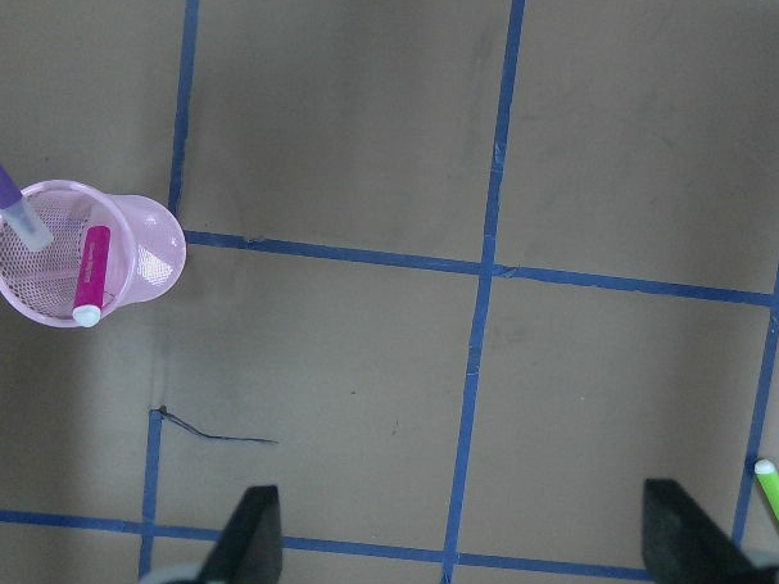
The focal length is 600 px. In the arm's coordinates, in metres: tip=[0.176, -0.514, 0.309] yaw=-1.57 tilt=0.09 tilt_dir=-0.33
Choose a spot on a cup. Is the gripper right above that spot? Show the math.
Cup: at (144, 249)
Going straight down, the gripper lands at: (418, 343)
Error right in the picture ≈ -0.178 m
Error up in the picture ≈ 0.075 m
Picture right, in the arm's axes = (cos(yaw), sin(yaw)) = (cos(-1.57), sin(-1.57)) = (0.001, -1.000)
Picture up, in the arm's axes = (-sin(yaw), cos(yaw)) = (1.000, 0.001)
Move = error right × picture right + error up × picture up = -0.178 × (0.001, -1.000) + 0.075 × (1.000, 0.001) = (0.075, 0.178) m
New position = tip + move = (0.176, -0.514) + (0.075, 0.178) = (0.251, -0.336) m
Length of the move = √(0.075² + 0.178²) = 0.193 m
Lined up (within 0.02 m)? 0.193 ≥ 0.02, so no
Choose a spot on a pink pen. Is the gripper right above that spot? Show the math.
Pink pen: at (89, 274)
Going straight down, the gripper lands at: (418, 343)
Error right in the picture ≈ -0.211 m
Error up in the picture ≈ 0.060 m
Picture right, in the arm's axes = (cos(yaw), sin(yaw)) = (cos(-1.57), sin(-1.57)) = (0.001, -1.000)
Picture up, in the arm's axes = (-sin(yaw), cos(yaw)) = (1.000, 0.001)
Move = error right × picture right + error up × picture up = -0.211 × (0.001, -1.000) + 0.060 × (1.000, 0.001) = (0.060, 0.211) m
New position = tip + move = (0.176, -0.514) + (0.060, 0.211) = (0.236, -0.303) m
Length of the move = √(0.060² + 0.211²) = 0.219 m
Lined up (within 0.02 m)? 0.219 ≥ 0.02, so no
